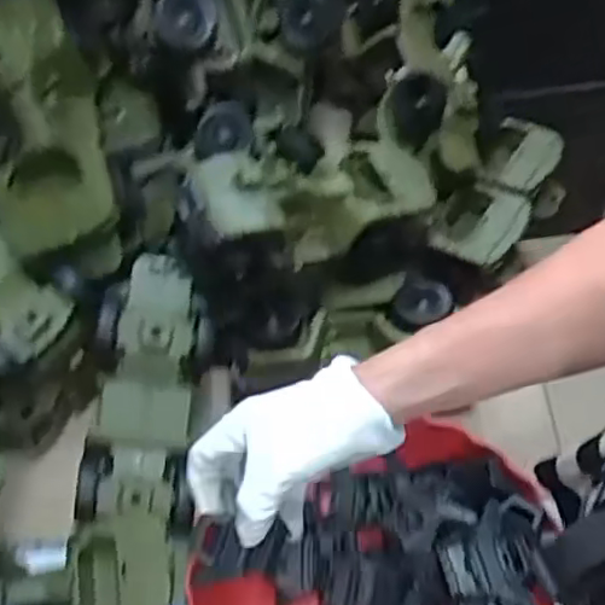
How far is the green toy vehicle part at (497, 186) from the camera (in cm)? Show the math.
Edge pixels: (548, 129), (456, 258)
Real size ≈ 13.2 cm
Apparent size = √((548 − 456)² + (258 − 129)²) = 158 px
Focal length ≈ 740 px
Distance = focal length × real size ÷ apparent size = 740 × 13.2 ÷ 158 = 61.8 cm
